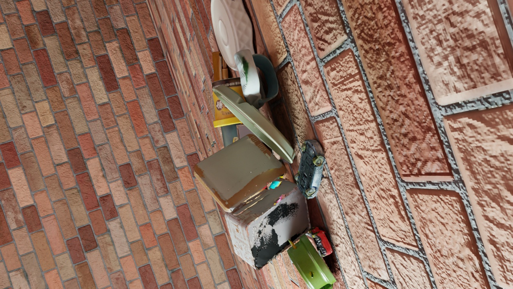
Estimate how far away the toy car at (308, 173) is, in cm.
68.7
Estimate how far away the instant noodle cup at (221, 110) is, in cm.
94.9
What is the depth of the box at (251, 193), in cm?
81.0
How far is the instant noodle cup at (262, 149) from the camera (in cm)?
100.1
